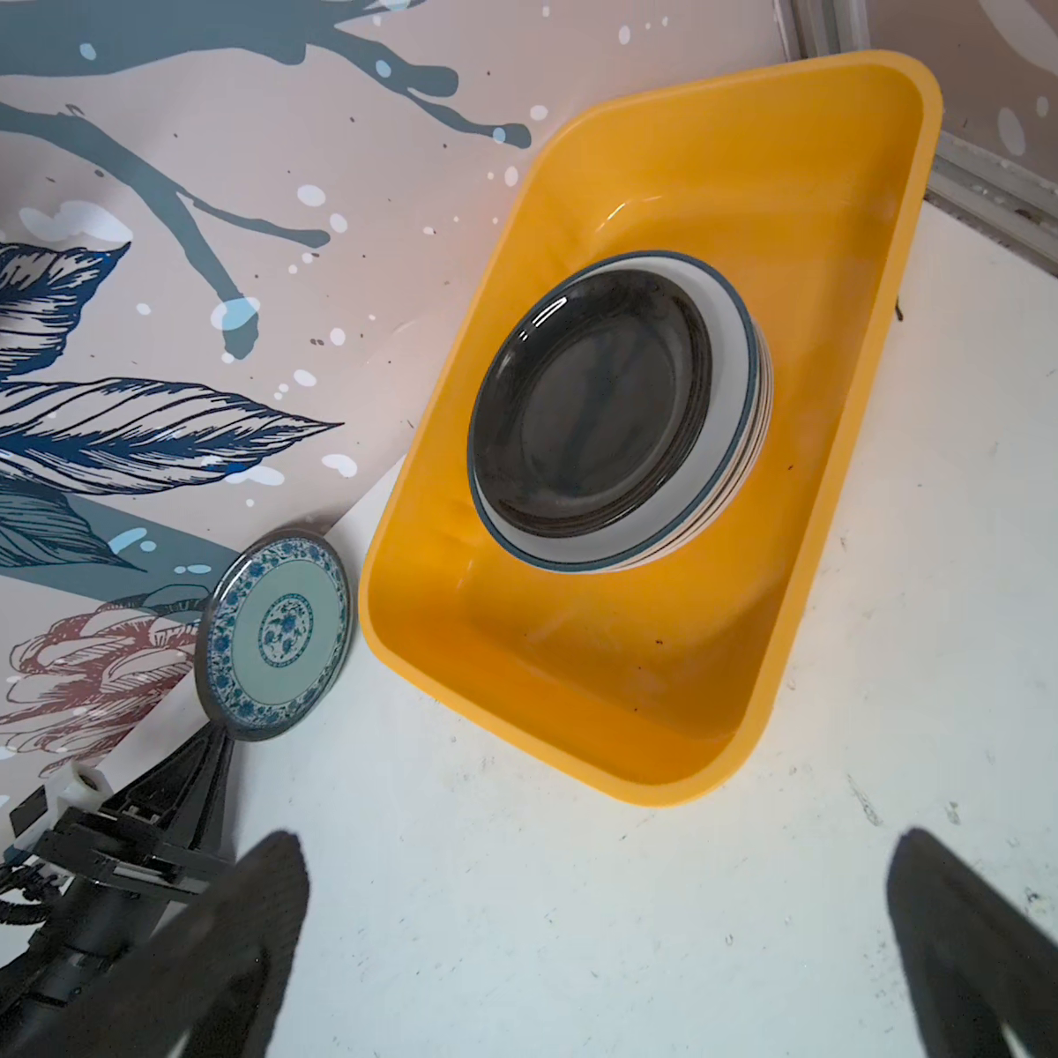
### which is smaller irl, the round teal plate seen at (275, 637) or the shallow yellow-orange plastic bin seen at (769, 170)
round teal plate

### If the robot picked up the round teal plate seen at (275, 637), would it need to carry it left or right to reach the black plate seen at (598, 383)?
right

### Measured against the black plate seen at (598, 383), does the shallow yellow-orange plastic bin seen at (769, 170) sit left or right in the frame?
right

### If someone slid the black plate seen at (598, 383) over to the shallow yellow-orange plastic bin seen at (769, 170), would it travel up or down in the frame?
up

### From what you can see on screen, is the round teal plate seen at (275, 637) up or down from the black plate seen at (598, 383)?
down

